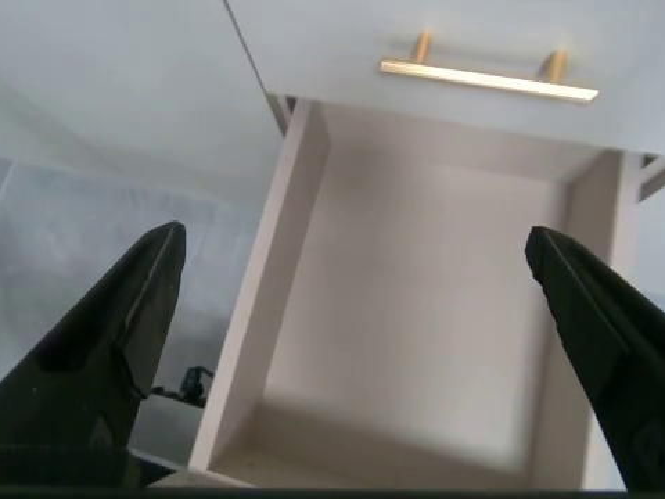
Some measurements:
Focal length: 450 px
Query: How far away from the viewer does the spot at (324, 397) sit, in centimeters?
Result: Its depth is about 56.3 cm.
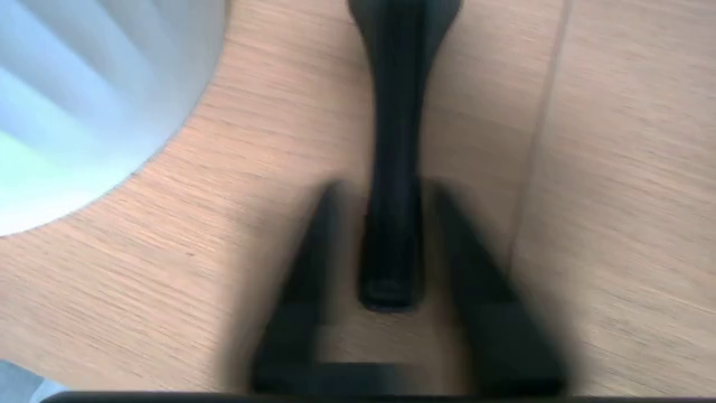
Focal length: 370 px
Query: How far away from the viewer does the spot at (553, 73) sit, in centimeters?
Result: Its depth is about 16.4 cm.
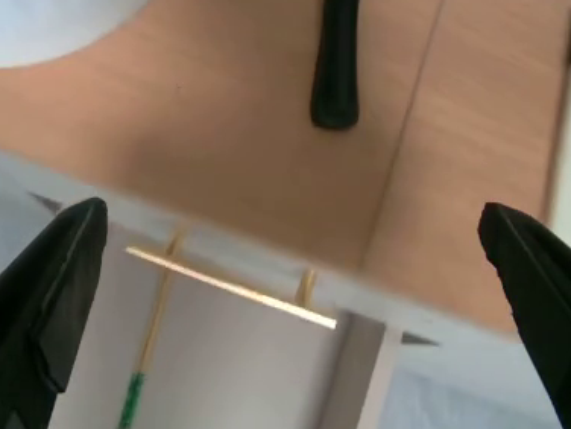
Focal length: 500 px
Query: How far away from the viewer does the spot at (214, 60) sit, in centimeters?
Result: Its depth is about 24.1 cm.
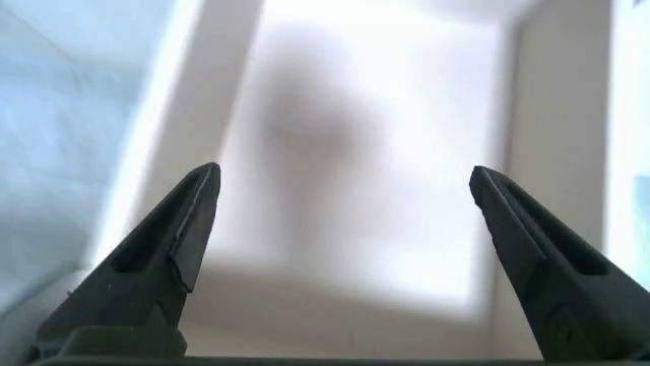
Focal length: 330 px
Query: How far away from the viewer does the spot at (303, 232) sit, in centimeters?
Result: Its depth is about 37.7 cm.
